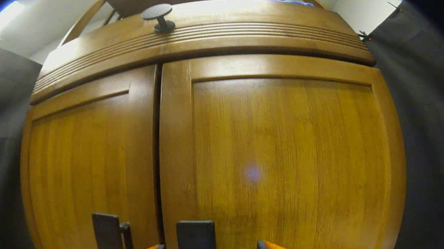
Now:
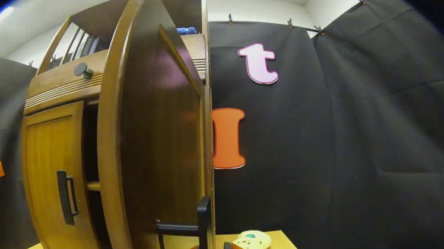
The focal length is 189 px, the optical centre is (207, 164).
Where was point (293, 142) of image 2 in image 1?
hidden
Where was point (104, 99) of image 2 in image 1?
moved
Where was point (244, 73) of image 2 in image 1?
hidden
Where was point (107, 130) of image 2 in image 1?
moved
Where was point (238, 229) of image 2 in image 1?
out of view
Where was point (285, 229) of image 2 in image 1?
hidden
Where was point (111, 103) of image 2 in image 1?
moved
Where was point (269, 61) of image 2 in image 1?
hidden
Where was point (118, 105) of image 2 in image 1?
moved
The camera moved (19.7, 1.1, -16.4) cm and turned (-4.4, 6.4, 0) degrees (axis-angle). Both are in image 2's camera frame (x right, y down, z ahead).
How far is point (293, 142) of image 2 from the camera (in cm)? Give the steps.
Match in image 1: hidden, so can't triangulate
Estimated depth ≈ 82.7 cm
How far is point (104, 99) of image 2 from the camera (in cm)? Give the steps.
Match in image 1: it moved, so can't triangulate
Estimated depth ≈ 9.4 cm
